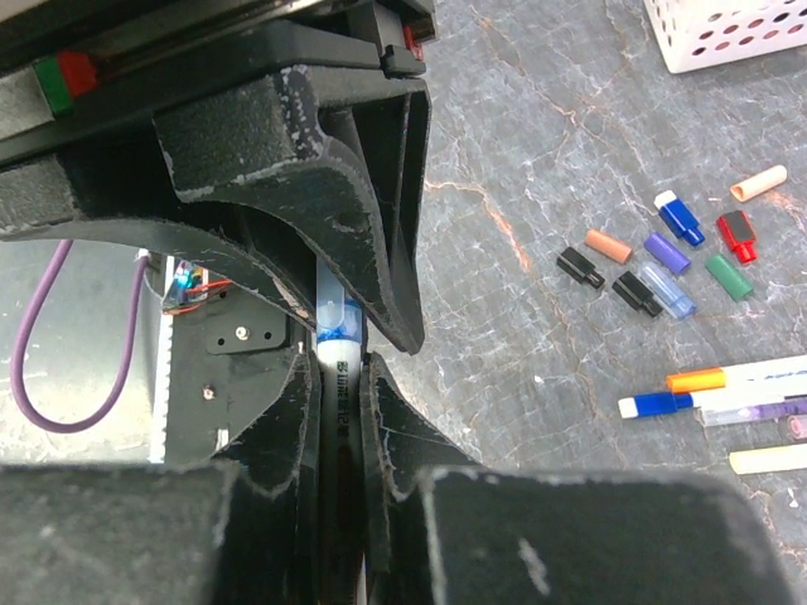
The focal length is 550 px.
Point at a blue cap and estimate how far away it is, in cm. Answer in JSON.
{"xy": [673, 213], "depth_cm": 36.6}
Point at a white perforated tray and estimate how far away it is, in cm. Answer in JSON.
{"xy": [711, 32], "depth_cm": 36.8}
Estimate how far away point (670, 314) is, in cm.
35.6
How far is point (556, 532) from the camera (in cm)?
3.2
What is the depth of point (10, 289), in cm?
52.3
